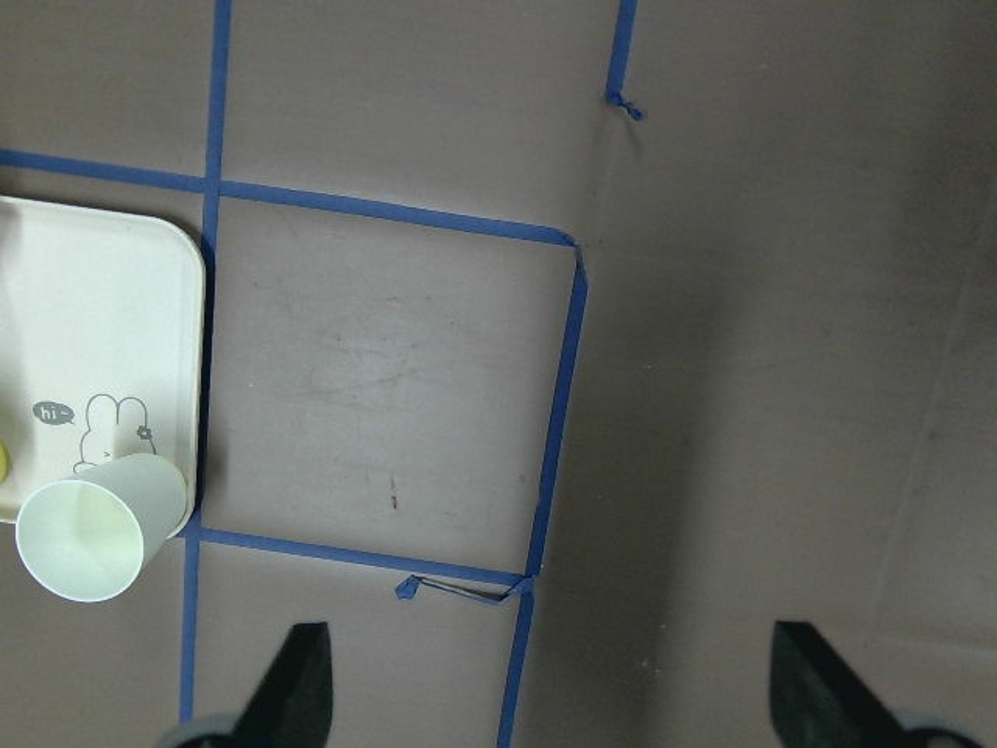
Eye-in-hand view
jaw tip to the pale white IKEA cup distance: 42.8 cm
